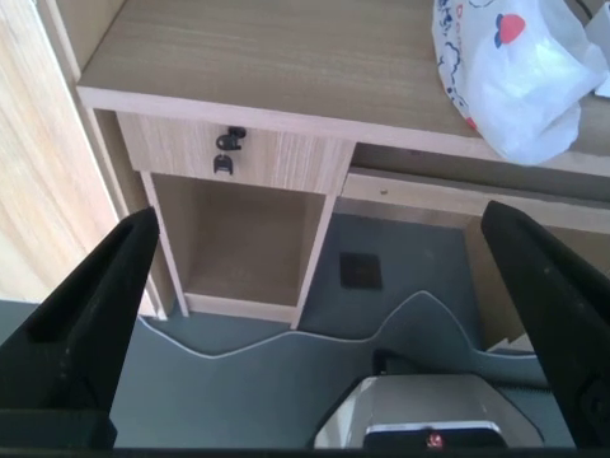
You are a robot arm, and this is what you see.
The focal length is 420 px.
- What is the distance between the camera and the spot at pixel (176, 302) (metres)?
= 1.04
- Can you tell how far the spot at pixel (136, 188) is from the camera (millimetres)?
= 646
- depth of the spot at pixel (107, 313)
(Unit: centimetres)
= 9
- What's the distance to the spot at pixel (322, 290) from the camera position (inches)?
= 44
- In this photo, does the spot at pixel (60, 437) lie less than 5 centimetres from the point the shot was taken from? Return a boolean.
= false
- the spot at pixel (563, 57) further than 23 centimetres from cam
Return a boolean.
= true
